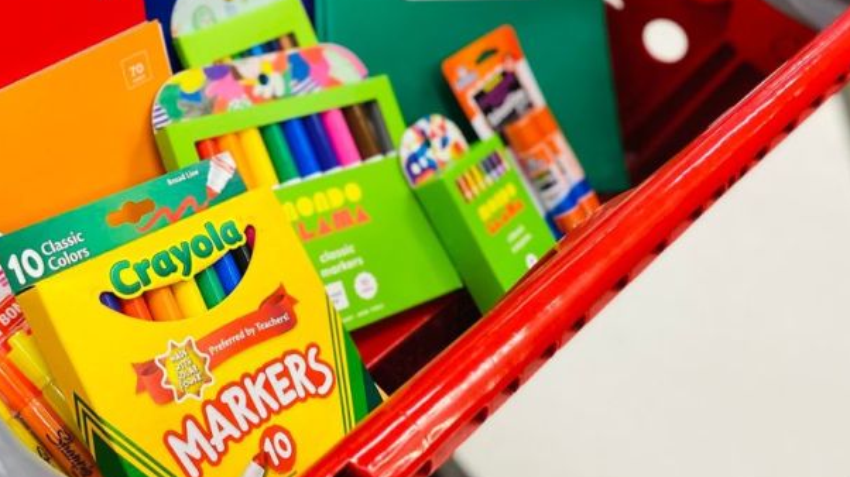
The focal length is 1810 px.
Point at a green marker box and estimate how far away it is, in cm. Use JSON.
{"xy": [345, 206], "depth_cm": 108.1}
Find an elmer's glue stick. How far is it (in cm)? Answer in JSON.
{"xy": [551, 168], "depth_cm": 116.5}
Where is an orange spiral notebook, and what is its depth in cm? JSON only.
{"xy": [9, 155], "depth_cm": 100.4}
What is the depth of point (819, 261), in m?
1.553
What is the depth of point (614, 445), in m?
1.405
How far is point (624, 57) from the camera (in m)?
1.254
